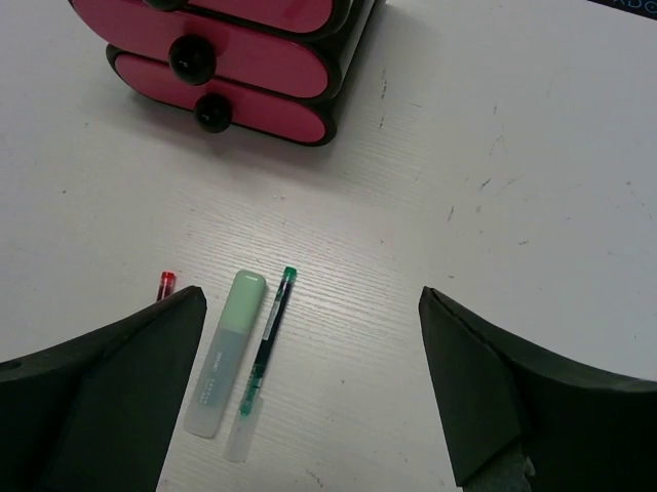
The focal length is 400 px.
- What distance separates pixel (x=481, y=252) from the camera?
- 33.2 centimetres
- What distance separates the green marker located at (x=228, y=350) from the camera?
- 29.6 centimetres
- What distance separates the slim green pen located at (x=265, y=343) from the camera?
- 29.8 centimetres
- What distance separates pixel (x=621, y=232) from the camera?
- 34.4 centimetres
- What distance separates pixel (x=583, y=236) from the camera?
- 34.1 centimetres
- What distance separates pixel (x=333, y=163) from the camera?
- 35.1 centimetres
